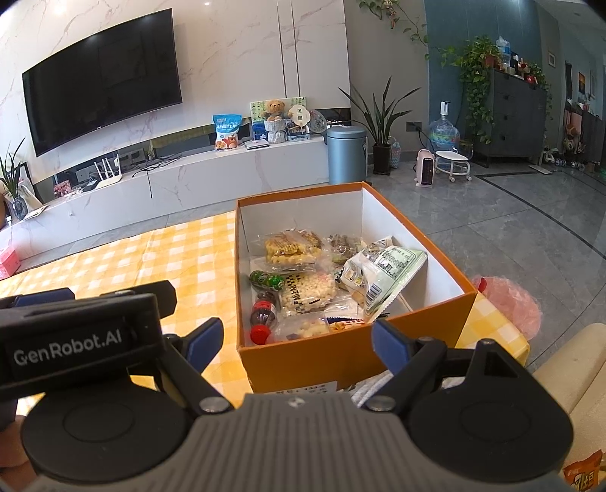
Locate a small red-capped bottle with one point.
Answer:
[263, 314]

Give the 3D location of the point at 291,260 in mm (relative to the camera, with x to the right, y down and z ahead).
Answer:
(-11, 8, 388)

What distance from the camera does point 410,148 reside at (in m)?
2.152

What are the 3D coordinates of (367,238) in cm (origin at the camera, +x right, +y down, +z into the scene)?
(11.4, -2.7, 46.9)

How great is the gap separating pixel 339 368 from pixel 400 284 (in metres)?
0.114

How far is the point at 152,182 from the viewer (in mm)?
1522

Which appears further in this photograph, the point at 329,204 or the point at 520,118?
the point at 520,118

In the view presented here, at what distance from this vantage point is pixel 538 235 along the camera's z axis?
116.3cm

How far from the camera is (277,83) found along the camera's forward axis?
164.2cm

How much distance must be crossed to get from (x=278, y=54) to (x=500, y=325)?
6.274 feet

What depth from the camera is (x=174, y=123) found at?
159.6 centimetres

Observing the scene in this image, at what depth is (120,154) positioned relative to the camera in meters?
1.560

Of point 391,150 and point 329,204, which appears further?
point 391,150

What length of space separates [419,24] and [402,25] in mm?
168

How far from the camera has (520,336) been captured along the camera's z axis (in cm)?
28.5

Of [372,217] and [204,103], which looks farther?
[204,103]

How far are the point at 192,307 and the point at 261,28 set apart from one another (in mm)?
1835

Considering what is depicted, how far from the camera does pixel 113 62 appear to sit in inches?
45.39
